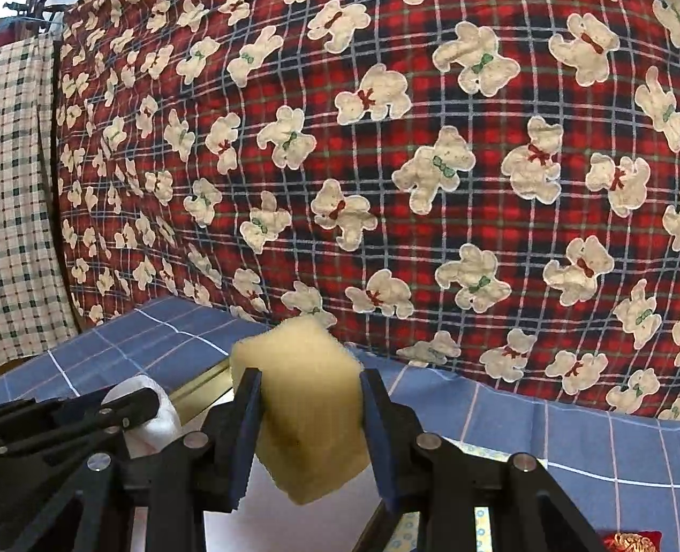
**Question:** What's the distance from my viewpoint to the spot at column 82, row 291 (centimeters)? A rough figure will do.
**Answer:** about 70cm

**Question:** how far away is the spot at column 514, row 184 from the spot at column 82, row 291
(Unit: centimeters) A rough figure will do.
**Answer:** about 97cm

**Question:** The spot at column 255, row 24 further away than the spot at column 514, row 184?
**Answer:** yes

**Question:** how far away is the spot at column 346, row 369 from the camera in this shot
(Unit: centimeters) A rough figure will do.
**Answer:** about 12cm

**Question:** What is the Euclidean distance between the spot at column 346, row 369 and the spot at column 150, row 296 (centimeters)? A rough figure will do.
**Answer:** about 65cm

